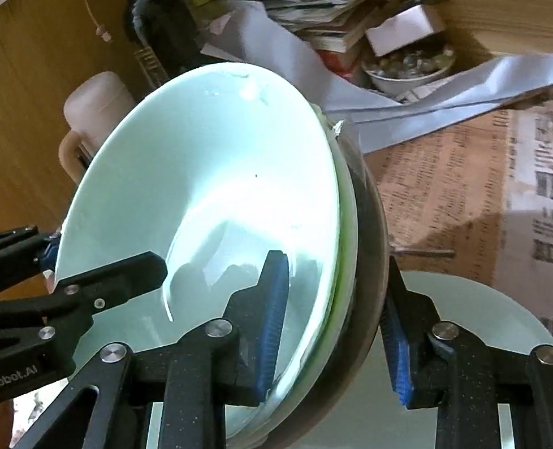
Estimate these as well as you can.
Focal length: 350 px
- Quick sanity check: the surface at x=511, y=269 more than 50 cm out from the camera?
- nope
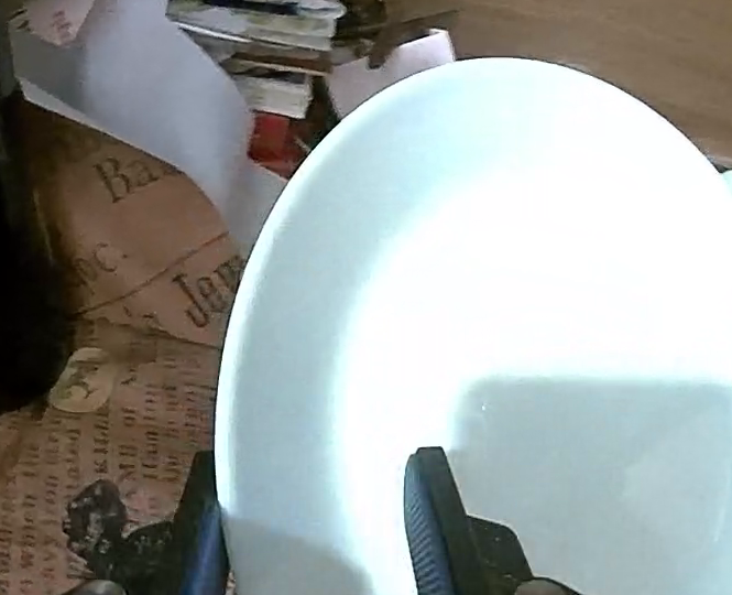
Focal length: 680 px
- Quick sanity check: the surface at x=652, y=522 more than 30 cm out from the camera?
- nope
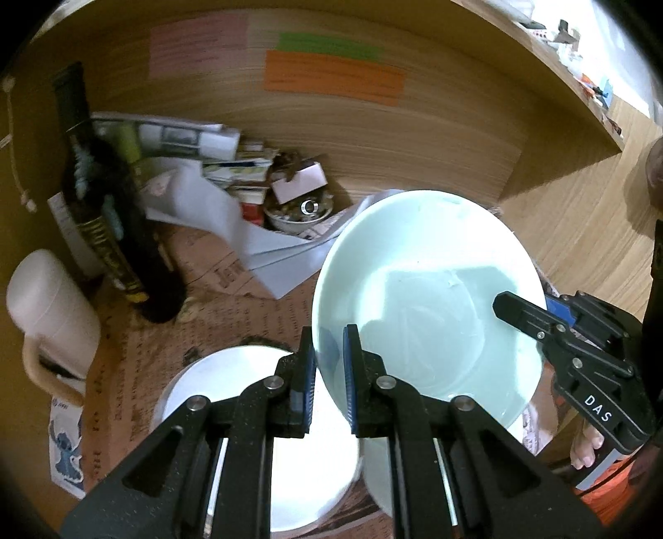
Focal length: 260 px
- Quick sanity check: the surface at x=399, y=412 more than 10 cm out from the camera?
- nope
